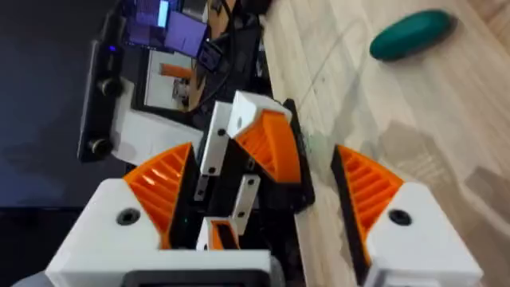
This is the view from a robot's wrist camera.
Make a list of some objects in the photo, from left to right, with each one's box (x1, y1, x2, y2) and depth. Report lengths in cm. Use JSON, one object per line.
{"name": "computer monitor", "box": [123, 0, 207, 57], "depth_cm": 169.3}
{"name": "green oval object", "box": [370, 10, 457, 61], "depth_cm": 27.2}

